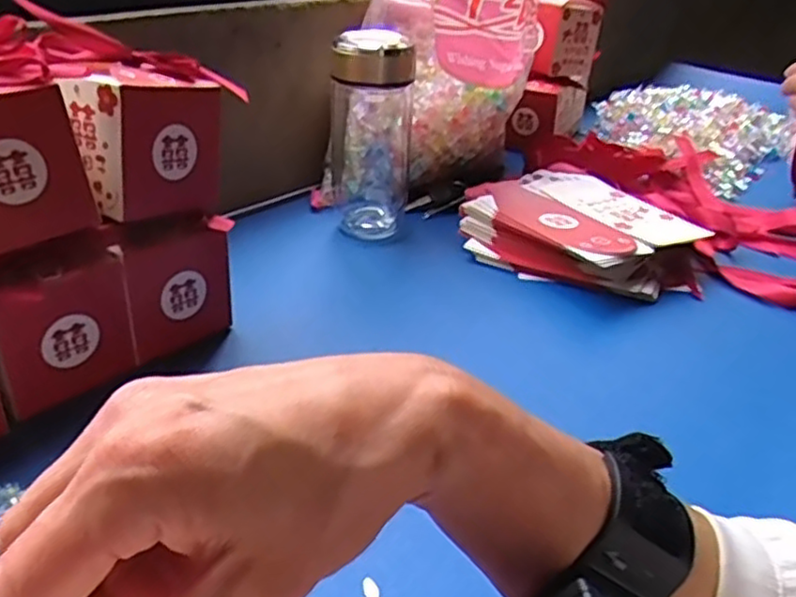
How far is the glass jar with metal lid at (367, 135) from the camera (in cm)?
68.4
